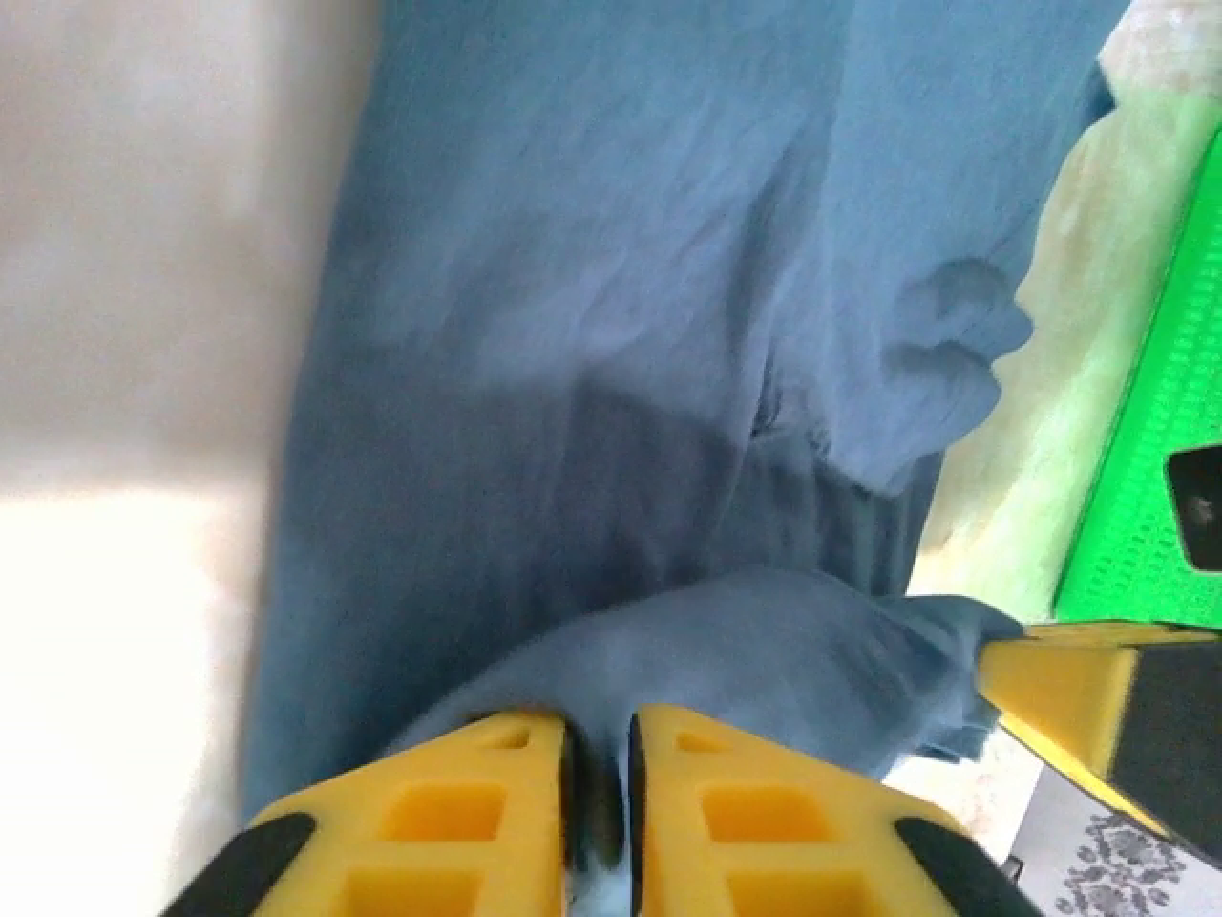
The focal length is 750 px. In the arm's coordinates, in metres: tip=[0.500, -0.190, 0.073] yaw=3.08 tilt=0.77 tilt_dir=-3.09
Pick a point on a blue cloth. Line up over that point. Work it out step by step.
Blue cloth: pixel (676, 262)
Spot straight below the gripper: (414, 596)
Offset right in the picture ~ 0.056 m
Offset up in the picture ~ 0.050 m
Picture right, in the arm's axes = (cos(yaw), sin(yaw)) = (cos(3.08), sin(3.08)) = (-0.998, 0.062)
Picture up, in the arm's axes = (-sin(yaw), cos(yaw)) = (-0.062, -0.998)
Move = offset right * picture right + offset up * picture up = 0.056 * (-0.998, 0.062) + 0.050 * (-0.062, -0.998) = (-0.059, -0.046) m
Goal = tip + move = (0.500, -0.190) + (-0.059, -0.046) = (0.441, -0.236) m
Distance to move = sqrt((-0.059)**2 + (-0.046)**2) = 0.075 m
Lined up to begin with (within 0.02 m)? 0.075 >= 0.02, so no
